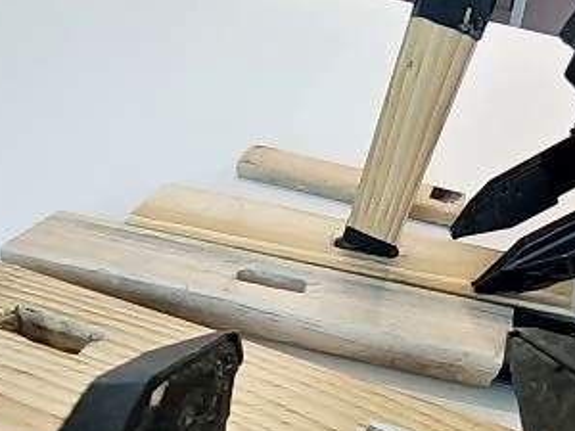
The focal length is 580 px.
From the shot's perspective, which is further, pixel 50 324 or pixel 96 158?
pixel 96 158

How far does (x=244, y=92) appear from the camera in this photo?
0.456 m

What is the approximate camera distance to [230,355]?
97mm

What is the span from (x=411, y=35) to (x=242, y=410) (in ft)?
0.517

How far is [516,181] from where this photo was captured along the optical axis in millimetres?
280

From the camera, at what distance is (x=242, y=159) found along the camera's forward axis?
0.351 meters

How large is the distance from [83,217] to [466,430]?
0.198 m

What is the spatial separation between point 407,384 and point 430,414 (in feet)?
0.113

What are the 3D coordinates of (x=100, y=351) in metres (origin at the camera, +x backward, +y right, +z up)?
(-0.210, -0.066, -0.049)

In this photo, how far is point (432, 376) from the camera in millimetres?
226

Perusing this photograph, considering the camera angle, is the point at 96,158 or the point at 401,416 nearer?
the point at 401,416

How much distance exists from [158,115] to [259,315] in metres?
0.217

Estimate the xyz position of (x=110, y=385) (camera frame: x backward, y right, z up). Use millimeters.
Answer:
(-73, -22, -21)

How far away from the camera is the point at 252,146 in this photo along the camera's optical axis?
361 millimetres

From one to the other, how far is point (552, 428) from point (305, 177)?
27.3 centimetres

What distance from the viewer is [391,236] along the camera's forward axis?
0.268 metres

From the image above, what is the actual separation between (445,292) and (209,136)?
0.204 m

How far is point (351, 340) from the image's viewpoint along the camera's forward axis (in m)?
0.228

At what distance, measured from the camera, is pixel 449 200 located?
1.080 feet

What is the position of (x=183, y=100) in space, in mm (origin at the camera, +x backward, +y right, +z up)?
(-436, -71, 78)
